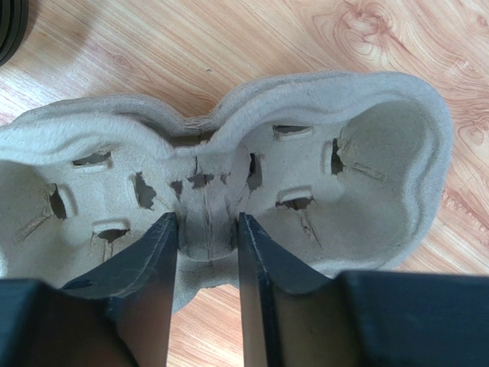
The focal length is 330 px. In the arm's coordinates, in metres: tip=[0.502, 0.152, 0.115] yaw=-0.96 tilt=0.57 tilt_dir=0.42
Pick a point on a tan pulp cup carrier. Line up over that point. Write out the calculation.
Tan pulp cup carrier: pixel (374, 153)
Where the gripper would land: (204, 220)
Offset right in the picture ≈ 0.086 m
Offset up in the picture ≈ 0.025 m
Picture right, in the arm's axes = (cos(yaw), sin(yaw)) = (cos(-0.96), sin(-0.96)) = (0.574, -0.819)
Picture up, in the arm's axes = (-sin(yaw), cos(yaw)) = (0.819, 0.574)
Move = offset right × picture right + offset up × picture up = 0.086 × (0.574, -0.819) + 0.025 × (0.819, 0.574) = (0.070, -0.056) m
New position = tip + move = (0.502, 0.152) + (0.070, -0.056) = (0.572, 0.096) m
Distance to move = √(0.070² + (-0.056)²) = 0.090 m
Lined up before the move (within 0.02 m)? 0.090 ≥ 0.02, so no
